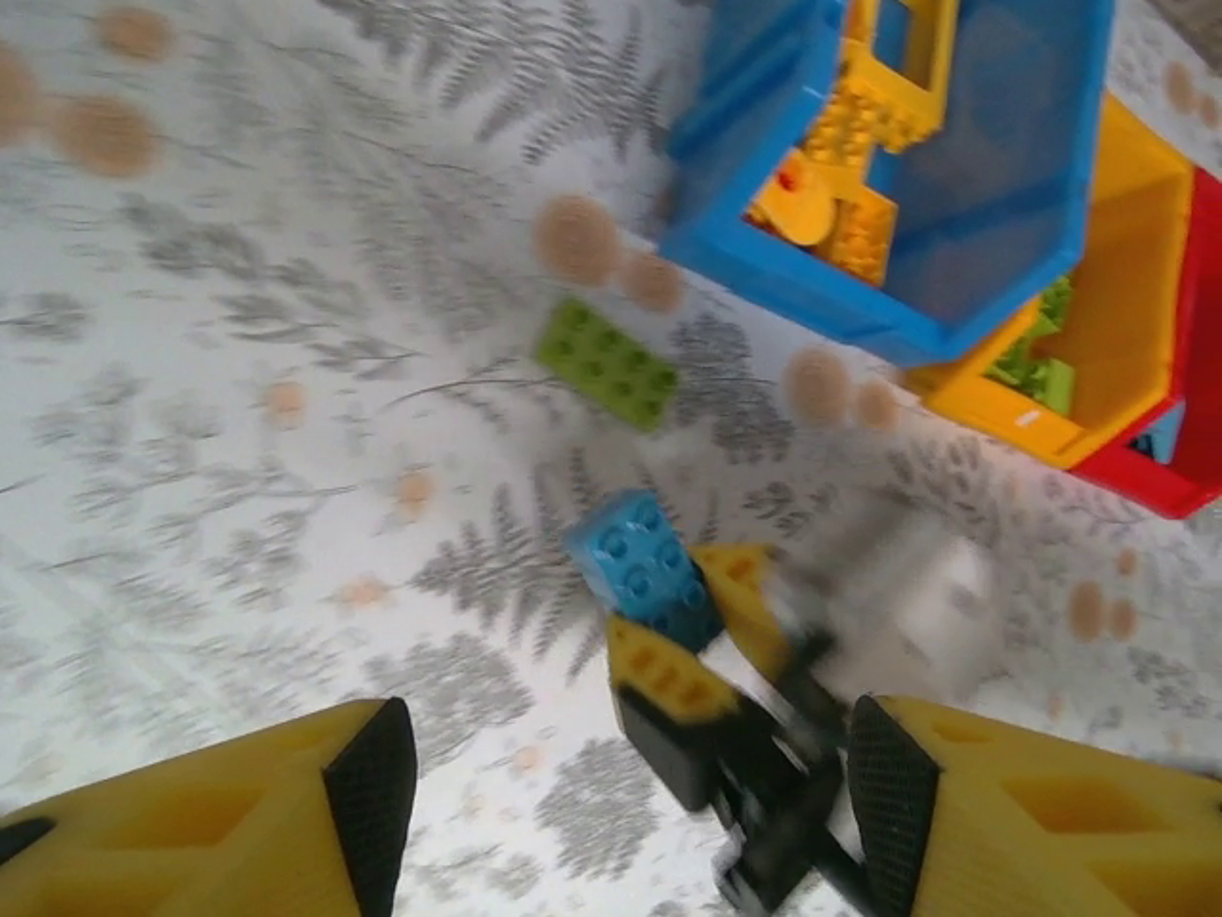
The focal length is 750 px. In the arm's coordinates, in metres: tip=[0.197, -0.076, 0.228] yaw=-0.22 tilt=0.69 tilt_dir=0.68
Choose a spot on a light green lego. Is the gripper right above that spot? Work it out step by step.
Light green lego: at (583, 348)
Where the gripper would land: (375, 587)
Error right in the picture ≈ 0.083 m
Error up in the picture ≈ 0.097 m
Picture right, in the arm's axes = (cos(yaw), sin(yaw)) = (cos(-0.22), sin(-0.22)) = (0.976, -0.218)
Picture up, in the arm's axes = (-sin(yaw), cos(yaw)) = (0.218, 0.976)
Move = error right * picture right + error up * picture up = 0.083 * (0.976, -0.218) + 0.097 * (0.218, 0.976) = (0.102, 0.077) m
New position = tip + move = (0.197, -0.076) + (0.102, 0.077) = (0.299, 0.001) m
Length of the move = sqrt(0.102^2 + 0.077^2) = 0.128 m
Lined up (within 0.02 m)? 0.128 >= 0.02, so no
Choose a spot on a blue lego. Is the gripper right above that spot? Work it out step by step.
Blue lego: at (631, 554)
Where the gripper would land: (375, 587)
Error right in the picture ≈ 0.074 m
Error up in the picture ≈ 0.013 m
Picture right, in the arm's axes = (cos(yaw), sin(yaw)) = (cos(-0.22), sin(-0.22)) = (0.976, -0.218)
Picture up, in the arm's axes = (-sin(yaw), cos(yaw)) = (0.218, 0.976)
Move = error right * picture right + error up * picture up = 0.074 * (0.976, -0.218) + 0.013 * (0.218, 0.976) = (0.075, -0.003) m
New position = tip + move = (0.197, -0.076) + (0.075, -0.003) = (0.272, -0.079) m
Length of the move = sqrt(0.075^2 + (-0.003)^2) = 0.075 m
Lined up (within 0.02 m)? 0.075 >= 0.02, so no
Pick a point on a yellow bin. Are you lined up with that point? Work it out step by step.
Yellow bin: at (1117, 339)
Where the gripper would land: (375, 587)
Error right in the picture ≈ 0.392 m
Error up in the picture ≈ 0.120 m
Picture right, in the arm's axes = (cos(yaw), sin(yaw)) = (cos(-0.22), sin(-0.22)) = (0.976, -0.218)
Picture up, in the arm's axes = (-sin(yaw), cos(yaw)) = (0.218, 0.976)
Move = error right * picture right + error up * picture up = 0.392 * (0.976, -0.218) + 0.120 * (0.218, 0.976) = (0.409, 0.032) m
New position = tip + move = (0.197, -0.076) + (0.409, 0.032) = (0.606, -0.044) m
Length of the move = sqrt(0.409^2 + 0.032^2) = 0.410 m
Lined up (within 0.02 m)? 0.410 >= 0.02, so no
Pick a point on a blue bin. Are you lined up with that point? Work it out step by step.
Blue bin: at (990, 195)
Where the gripper would land: (375, 587)
Error right in the picture ≈ 0.265 m
Error up in the picture ≈ 0.174 m
Picture right, in the arm's axes = (cos(yaw), sin(yaw)) = (cos(-0.22), sin(-0.22)) = (0.976, -0.218)
Picture up, in the arm's axes = (-sin(yaw), cos(yaw)) = (0.218, 0.976)
Move = error right * picture right + error up * picture up = 0.265 * (0.976, -0.218) + 0.174 * (0.218, 0.976) = (0.297, 0.112) m
New position = tip + move = (0.197, -0.076) + (0.297, 0.112) = (0.494, 0.036) m
Length of the move = sqrt(0.297^2 + 0.112^2) = 0.317 m
Lined up (within 0.02 m)? 0.317 >= 0.02, so no
